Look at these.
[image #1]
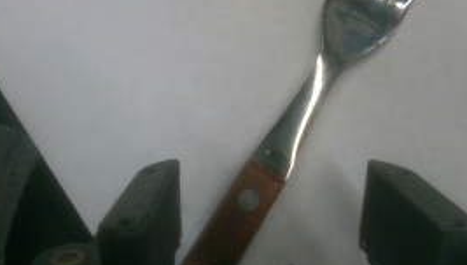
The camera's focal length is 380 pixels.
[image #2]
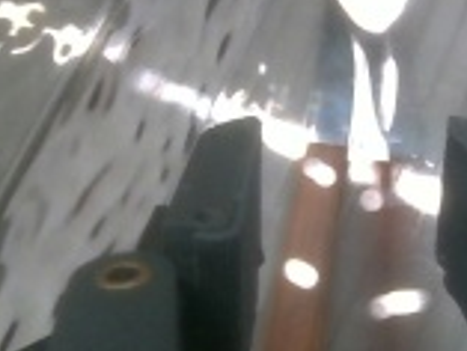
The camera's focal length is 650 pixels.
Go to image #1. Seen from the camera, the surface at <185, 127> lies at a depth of 4.9 inches.
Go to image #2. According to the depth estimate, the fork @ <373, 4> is 7.7 inches from the camera.
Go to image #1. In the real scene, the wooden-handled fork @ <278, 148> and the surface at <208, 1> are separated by 2.1 inches, point to point.
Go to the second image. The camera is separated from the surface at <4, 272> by 5.2 inches.
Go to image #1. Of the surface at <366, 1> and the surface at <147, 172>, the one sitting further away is the surface at <366, 1>.
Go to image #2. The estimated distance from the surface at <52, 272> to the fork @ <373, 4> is 4.8 inches.
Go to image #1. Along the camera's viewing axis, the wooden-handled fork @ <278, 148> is 4.6 inches out.
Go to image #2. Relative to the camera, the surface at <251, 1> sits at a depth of 7.5 inches.
